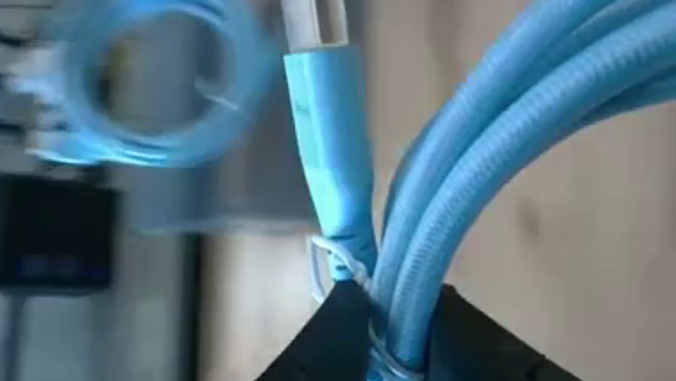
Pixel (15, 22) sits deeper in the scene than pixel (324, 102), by 321.0 cm.
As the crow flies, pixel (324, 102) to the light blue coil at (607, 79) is 5.2 cm.
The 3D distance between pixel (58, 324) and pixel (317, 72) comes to 332.2 cm.
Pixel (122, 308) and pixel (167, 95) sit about 244.7 cm from each other.
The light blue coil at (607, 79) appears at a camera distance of 8.1 cm.
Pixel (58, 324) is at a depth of 300.7 cm.
